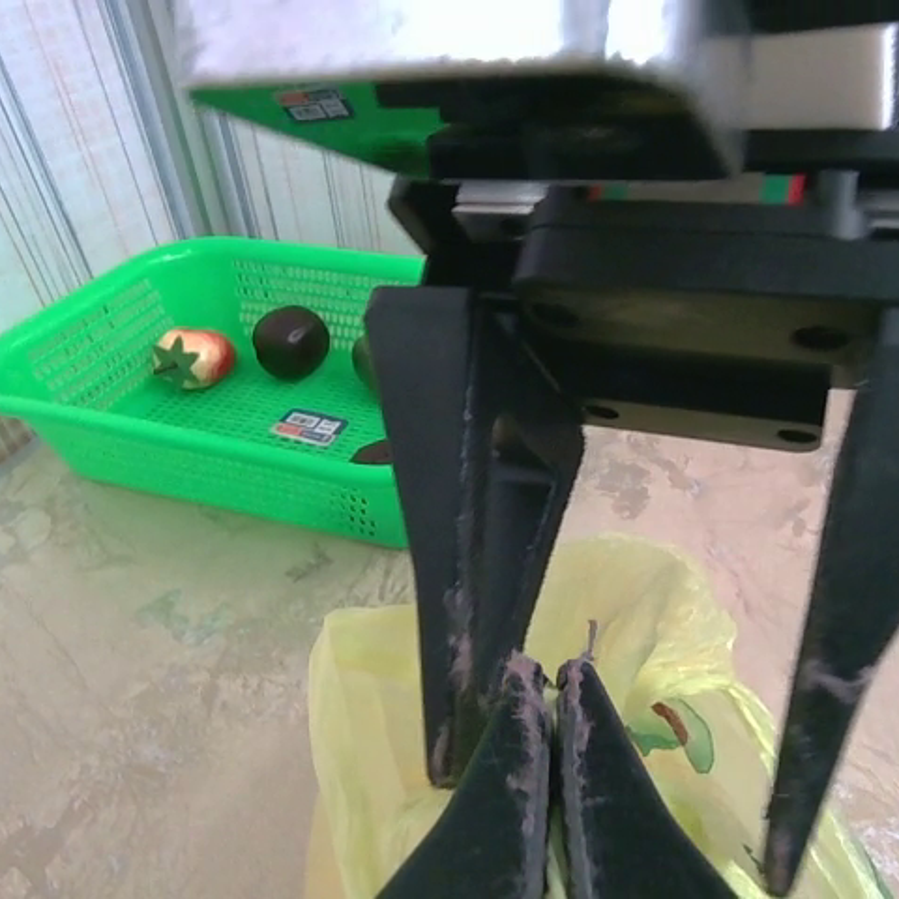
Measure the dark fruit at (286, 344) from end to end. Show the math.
Real size ≈ 6.1 cm
Opposite edges: (259, 358), (325, 326)
Size in the image = √((325 - 259)² + (358 - 326)²) = 73 px
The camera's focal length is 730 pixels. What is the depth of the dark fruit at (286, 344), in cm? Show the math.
Distance = focal length × real size / size in the image = 730 × 6.1 / 73 = 61.0 cm
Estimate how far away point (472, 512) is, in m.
0.11
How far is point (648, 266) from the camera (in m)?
0.10
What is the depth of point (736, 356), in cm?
12.1
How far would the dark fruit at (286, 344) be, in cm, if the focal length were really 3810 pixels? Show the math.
Distance = focal length × real size / size in the image = 3810 × 6.1 / 73 = 318.4 cm
